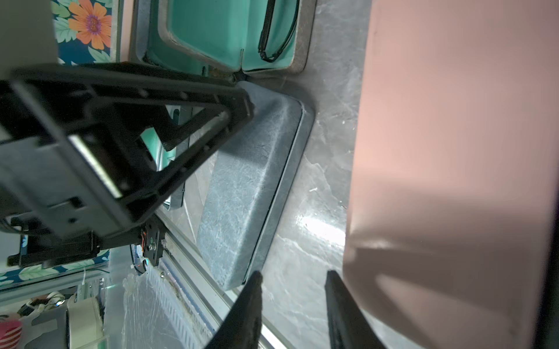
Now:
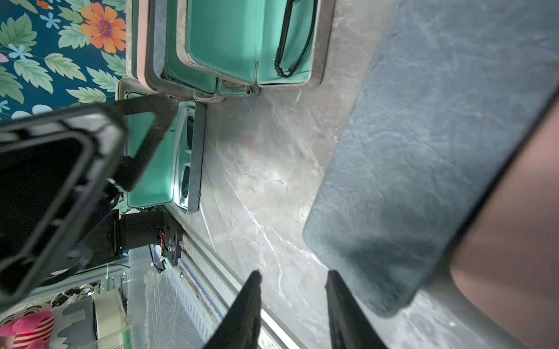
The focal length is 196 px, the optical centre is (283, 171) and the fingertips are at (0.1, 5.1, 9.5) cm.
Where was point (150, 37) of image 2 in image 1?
[134, 20]
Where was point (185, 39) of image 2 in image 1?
[166, 16]
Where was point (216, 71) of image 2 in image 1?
[199, 53]
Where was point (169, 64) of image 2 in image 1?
[152, 48]
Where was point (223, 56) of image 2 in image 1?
[207, 41]
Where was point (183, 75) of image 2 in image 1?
[167, 61]
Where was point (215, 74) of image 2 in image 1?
[199, 58]
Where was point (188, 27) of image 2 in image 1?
[170, 5]
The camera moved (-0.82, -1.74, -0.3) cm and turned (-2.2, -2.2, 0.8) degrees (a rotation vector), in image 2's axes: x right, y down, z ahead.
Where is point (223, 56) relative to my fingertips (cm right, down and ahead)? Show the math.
Match in image 1: (207, 41)
Lens distortion: small
Without the rotation = (207, 41) rotated by (2.2, 2.2, -0.8) degrees = (212, 33)
Disparity in y = 33 - 56 = -23 px
Pixels from centre = 33 - 171 = -138 px
Depth = (focal length × move down - pixels from centre × move ahead) / disparity = (196 × (-1.74) - (-138) × (-0.3)) / (-23) = (-341.04 - 41.4) / (-23) = -382.44 / (-23) = 16.6 cm
Right of the camera ≈ -5.2 cm
Down from the camera ≈ -9.1 cm
From the fingertips = (right, down, depth) - fingertips = (-5.2, -9.1, 16.6) - (0.1, 5.1, 9.5) = (-5.3, -14.2, 7.1) cm
Between the fingers? no
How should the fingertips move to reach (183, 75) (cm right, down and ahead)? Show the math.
Match in image 1: (167, 61)
Lens distortion: small
Without the rotation = (167, 61) rotated by (2.2, 2.2, -0.8) degrees = (173, 55)
Disparity in y = 55 - 75 = -20 px
Pixels from centre = 55 - 171 = -116 px
Depth = (focal length × move down - pixels from centre × move ahead) / disparity = (196 × (-1.74) - (-116) × (-0.3)) / (-20) = (-341.04 - 34.8) / (-20) = -375.84 / (-20) = 18.8 cm
Right of the camera ≈ -9.7 cm
Down from the camera ≈ -8.6 cm
From the fingertips = (right, down, depth) - fingertips = (-9.7, -8.6, 18.8) - (0.1, 5.1, 9.5) = (-9.8, -13.7, 9.3) cm
Between the fingers? no
